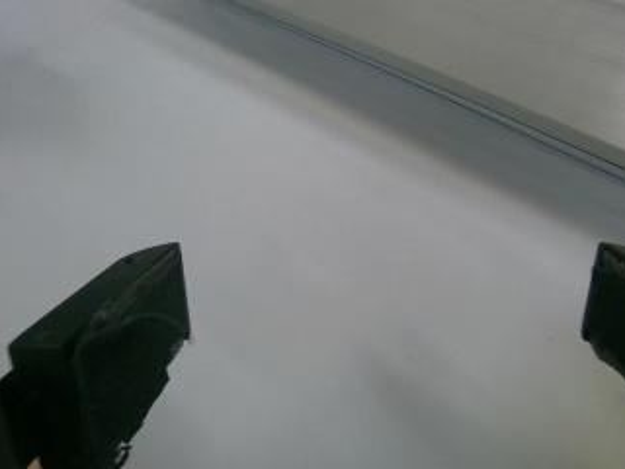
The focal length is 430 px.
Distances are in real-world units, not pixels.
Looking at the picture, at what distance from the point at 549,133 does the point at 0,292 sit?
0.273 metres

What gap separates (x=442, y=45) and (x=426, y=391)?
0.198m

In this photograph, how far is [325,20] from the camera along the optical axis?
274 mm

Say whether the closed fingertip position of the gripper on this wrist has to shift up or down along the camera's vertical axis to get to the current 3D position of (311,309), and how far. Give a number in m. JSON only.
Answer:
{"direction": "down", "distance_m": 0.025}

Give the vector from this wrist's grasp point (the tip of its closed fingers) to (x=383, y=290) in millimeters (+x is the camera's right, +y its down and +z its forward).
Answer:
(13, 17, 69)

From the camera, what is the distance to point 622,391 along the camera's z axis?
0.146m

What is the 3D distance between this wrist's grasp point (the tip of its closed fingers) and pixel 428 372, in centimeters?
7.1

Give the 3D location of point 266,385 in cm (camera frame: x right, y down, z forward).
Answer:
(-1.7, 5.8, 16.3)

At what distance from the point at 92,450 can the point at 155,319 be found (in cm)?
2.3

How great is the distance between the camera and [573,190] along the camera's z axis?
7.76 inches

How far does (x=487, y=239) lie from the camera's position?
0.188 m

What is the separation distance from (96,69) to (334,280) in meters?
0.226

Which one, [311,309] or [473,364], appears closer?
[473,364]

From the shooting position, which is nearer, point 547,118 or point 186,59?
point 547,118

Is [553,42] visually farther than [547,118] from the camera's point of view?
Yes

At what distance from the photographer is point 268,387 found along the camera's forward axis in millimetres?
163

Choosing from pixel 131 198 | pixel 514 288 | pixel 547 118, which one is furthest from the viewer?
pixel 131 198

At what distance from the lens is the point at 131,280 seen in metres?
0.077

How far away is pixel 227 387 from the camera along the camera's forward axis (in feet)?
0.543

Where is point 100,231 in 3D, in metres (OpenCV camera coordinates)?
(-0.103, -0.001, 0.216)

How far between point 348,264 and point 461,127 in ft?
0.346

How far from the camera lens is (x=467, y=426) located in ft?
0.482

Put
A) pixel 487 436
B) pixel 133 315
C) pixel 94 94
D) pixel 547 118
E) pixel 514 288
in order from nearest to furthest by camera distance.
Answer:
1. pixel 133 315
2. pixel 487 436
3. pixel 514 288
4. pixel 547 118
5. pixel 94 94

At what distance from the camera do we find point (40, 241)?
0.216 meters

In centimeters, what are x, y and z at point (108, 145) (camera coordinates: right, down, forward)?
(-11.5, -5.0, 24.9)

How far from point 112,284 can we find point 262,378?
0.102 meters

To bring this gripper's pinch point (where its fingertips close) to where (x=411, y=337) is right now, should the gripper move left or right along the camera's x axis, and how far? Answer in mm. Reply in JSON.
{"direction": "right", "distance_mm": 22}
